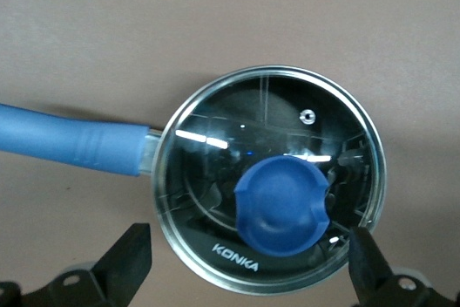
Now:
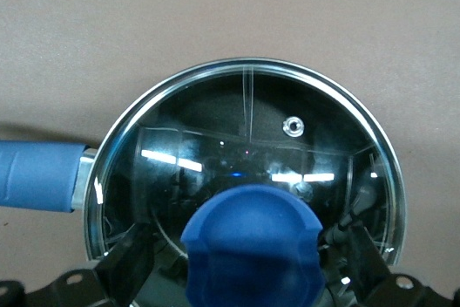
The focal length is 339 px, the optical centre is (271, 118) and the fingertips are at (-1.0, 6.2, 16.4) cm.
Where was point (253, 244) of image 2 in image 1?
[281, 194]
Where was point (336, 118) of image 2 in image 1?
[337, 111]
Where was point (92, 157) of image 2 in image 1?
[156, 136]
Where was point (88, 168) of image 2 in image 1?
[153, 144]
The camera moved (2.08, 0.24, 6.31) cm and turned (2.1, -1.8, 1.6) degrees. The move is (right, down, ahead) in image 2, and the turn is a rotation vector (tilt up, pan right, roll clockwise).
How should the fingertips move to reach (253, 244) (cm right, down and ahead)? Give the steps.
Match in image 1: (281, 194)
Lens distortion: small
Without the rotation = (281, 194) rotated by (-2.1, 1.8, -1.6) degrees = (294, 207)
Parallax in x = 294 − 253 = 41 px
Pixels from centre = 294 − 271 = 23 px
Depth = (focal length × move right − pixels from centre × move ahead) ÷ parallax = (339 × 2.08 − 23 × 6.31) ÷ 41 = (705.12 − 145.13) ÷ 41 = 559.99 ÷ 41 = 13.7 cm
Right of the camera = (x − centre x) × depth ÷ focal length = (253 − 271) × 13.7 ÷ 339 = -0.7 cm
Down from the camera = (y − centre y) × depth ÷ focal length = (244 − 118) × 13.7 ÷ 339 = 5.1 cm
From the fingertips = (right, down, depth) − fingertips = (-0.7, 5.1, 13.7) − (-1.0, 6.2, 16.4) = (0.3, -1.1, -2.7) cm
Between the fingers? maybe
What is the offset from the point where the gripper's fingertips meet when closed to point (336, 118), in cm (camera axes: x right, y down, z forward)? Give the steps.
Match in image 1: (337, 111)
Lens distortion: small, but the parallax is too slight for a reliable depth
Estimated depth ≈ 18.1 cm
Right of the camera = (x − centre x) × depth ÷ focal length = (336 − 271) × 18.1 ÷ 339 = 3.5 cm
Down from the camera = (y − centre y) × depth ÷ focal length = (118 − 118) × 18.1 ÷ 339 = 0.0 cm
From the fingertips = (right, down, depth) − fingertips = (3.5, 0.0, 18.1) − (-1.0, 6.2, 16.4) = (4.5, -6.2, 1.7) cm
Between the fingers? no
